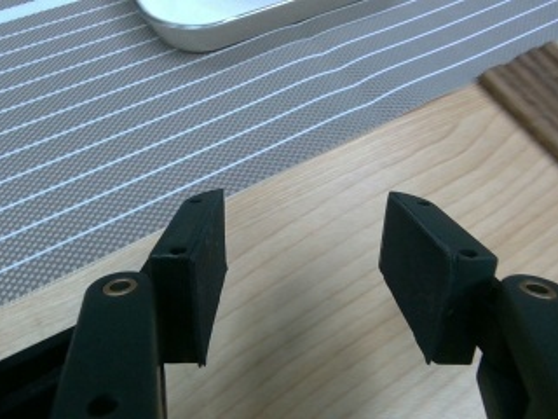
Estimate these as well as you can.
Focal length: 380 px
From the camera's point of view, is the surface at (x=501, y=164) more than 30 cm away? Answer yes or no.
No
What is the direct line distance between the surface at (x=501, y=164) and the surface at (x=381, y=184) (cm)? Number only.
5.4
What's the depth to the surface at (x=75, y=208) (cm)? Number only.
14.2
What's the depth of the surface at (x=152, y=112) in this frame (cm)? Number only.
16.6
